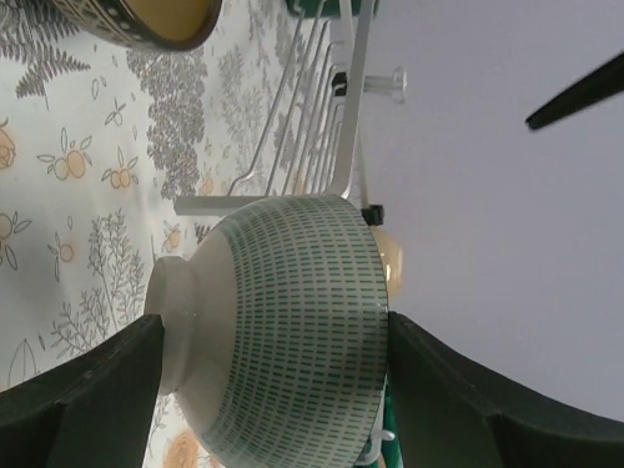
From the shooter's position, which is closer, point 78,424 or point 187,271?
point 78,424

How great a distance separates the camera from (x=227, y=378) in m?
0.138

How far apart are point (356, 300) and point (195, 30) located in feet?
0.512

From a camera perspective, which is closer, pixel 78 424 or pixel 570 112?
pixel 78 424

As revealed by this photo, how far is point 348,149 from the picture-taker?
0.935ft

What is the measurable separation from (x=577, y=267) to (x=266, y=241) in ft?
2.174

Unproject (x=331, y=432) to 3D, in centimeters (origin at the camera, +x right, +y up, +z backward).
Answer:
(0.5, -5.5, -13.3)

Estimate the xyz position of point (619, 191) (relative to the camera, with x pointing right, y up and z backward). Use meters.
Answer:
(0.392, 0.053, -0.653)

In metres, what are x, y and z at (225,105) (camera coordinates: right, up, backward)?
(-0.067, 0.098, -0.378)

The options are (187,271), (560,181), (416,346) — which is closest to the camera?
(416,346)

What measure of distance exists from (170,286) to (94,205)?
0.381 ft

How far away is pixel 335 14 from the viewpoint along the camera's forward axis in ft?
1.613

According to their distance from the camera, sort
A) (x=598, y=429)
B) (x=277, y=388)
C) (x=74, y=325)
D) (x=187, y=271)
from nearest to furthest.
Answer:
1. (x=598, y=429)
2. (x=277, y=388)
3. (x=187, y=271)
4. (x=74, y=325)

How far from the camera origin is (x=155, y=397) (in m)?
0.124

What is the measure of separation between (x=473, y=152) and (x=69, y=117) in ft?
1.884

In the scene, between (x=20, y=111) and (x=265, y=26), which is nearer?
(x=20, y=111)

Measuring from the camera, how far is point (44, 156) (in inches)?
8.32

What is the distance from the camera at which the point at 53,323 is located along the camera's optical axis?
215mm

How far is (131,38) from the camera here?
19.0 centimetres

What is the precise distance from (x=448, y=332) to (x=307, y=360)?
0.690m

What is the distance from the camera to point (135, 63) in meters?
0.273

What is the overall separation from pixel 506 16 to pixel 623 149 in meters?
0.220

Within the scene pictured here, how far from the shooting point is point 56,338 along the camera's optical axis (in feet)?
0.714
